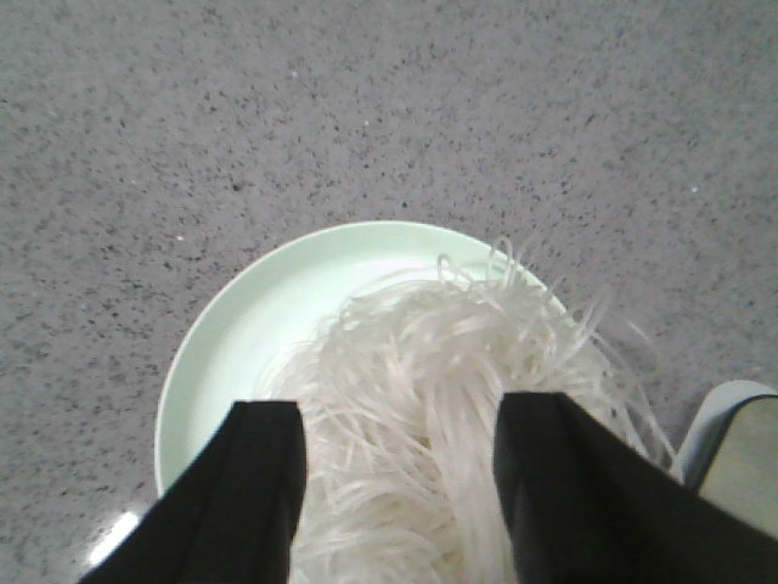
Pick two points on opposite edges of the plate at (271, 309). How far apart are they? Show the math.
Actual size: about 14.2 cm
Edge pixels: (158, 411), (432, 226)
Size in the image = sqrt((432 - 158)^2 + (411 - 226)^2) = 331 px
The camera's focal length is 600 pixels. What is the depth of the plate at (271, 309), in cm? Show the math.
Distance from the camera = focal length * actual size / size in the image = 600 * 14.2 / 331 = 25.7 cm
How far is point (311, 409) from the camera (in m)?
0.216
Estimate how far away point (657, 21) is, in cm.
36.9
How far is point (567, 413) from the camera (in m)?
0.096
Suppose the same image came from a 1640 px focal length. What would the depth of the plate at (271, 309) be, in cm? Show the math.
Distance from the camera = focal length * actual size / size in the image = 1640 * 14.2 / 331 = 70.4 cm
